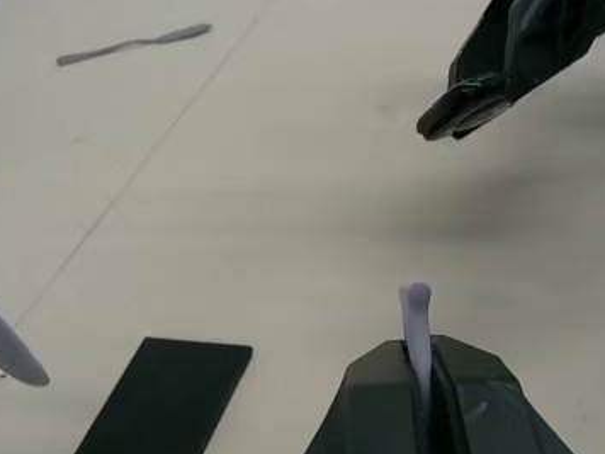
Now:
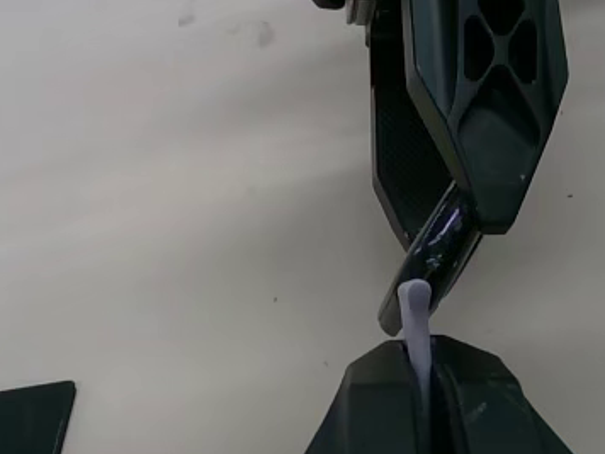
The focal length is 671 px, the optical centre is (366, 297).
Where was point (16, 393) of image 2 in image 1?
[204, 347]
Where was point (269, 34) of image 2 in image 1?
hidden
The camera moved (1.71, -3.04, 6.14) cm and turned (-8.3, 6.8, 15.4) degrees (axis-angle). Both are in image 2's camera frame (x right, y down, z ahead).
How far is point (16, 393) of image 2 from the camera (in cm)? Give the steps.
Same point in image 1: (204, 347)
Lens distortion: small
With the camera's turn undone = (204, 347) rotated by (8.3, -6.8, -15.4) degrees = (126, 304)
Parallax in x = 126 - 16 = 110 px
Pixels from centre = 126 - 366 = -240 px
Depth = (focal length · move right - pixels from centre · move ahead) / parallax = (671 · 1.71 - (-240) · 6.14) / 110 = (1147.41 - (-1473.6)) / 110 = 2621.01 / 110 = 23.8 cm
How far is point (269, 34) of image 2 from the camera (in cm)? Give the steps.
Same point in image 1: hidden, so can't triangulate
Depth by eye ≈ 30.8 cm
